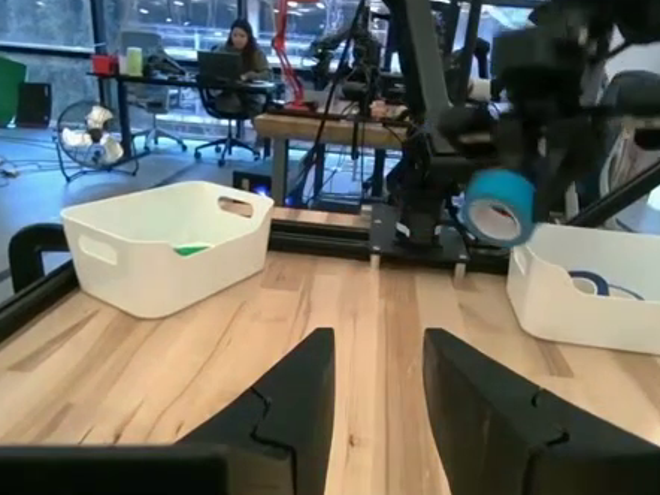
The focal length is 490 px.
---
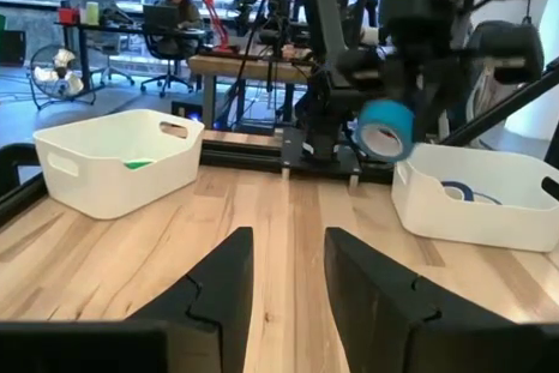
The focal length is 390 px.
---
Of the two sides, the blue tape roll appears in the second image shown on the right.
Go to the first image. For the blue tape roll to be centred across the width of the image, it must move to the left.
